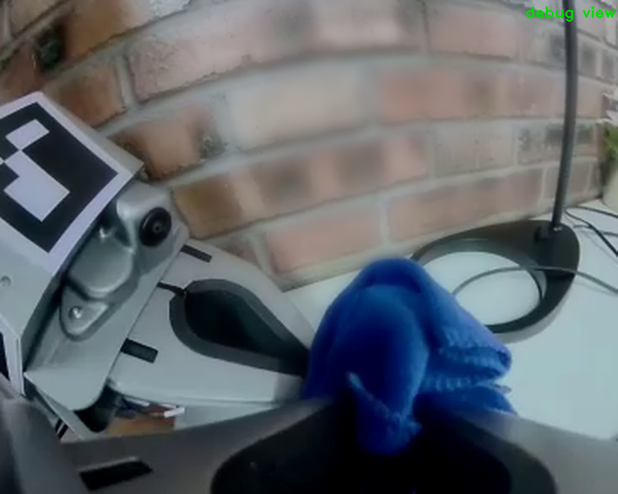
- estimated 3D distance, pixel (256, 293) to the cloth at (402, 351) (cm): 9
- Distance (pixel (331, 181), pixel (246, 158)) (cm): 7
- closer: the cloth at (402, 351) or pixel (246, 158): cloth at (402, 351)
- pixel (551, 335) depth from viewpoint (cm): 12
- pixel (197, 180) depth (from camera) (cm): 22
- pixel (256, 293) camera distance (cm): 15
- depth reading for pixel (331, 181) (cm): 23
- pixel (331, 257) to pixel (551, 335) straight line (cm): 21
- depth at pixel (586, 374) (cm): 9
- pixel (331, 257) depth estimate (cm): 26
